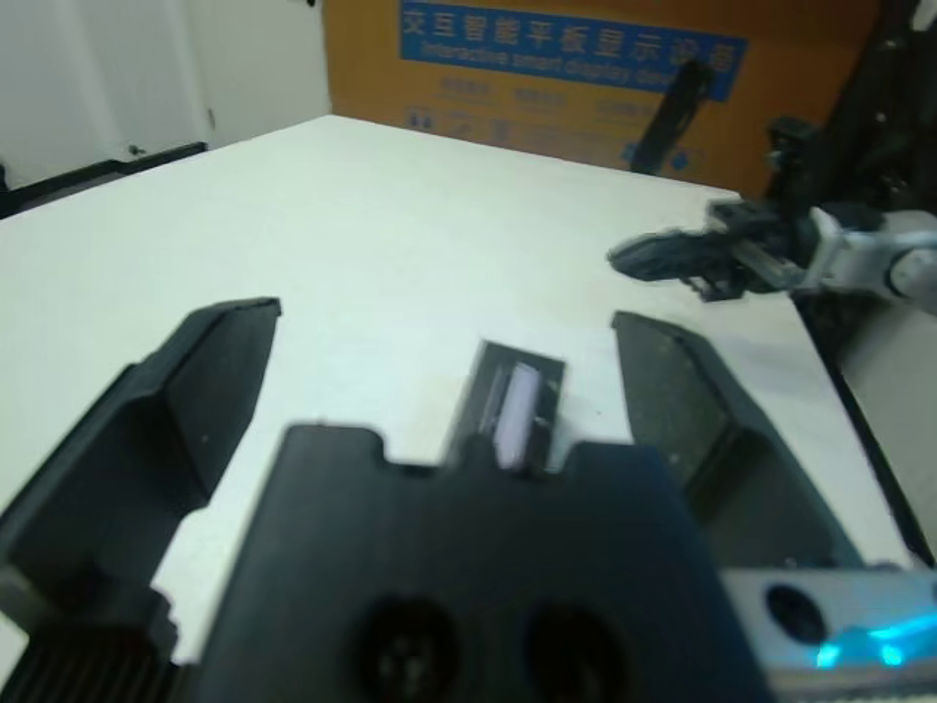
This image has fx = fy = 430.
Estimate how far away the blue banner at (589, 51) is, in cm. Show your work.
Actual size ≈ 123.0 cm
Edge pixels: (400, 27), (739, 70)
Size in pixels = √((739 − 400)² + (70 − 27)²) = 342 px
Distance from the camera = focal length × actual size / size in pixels = 430 × 123.0 / 342 = 154.6 cm
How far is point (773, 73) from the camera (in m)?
1.51
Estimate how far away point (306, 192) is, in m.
0.60
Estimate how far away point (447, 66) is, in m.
1.59
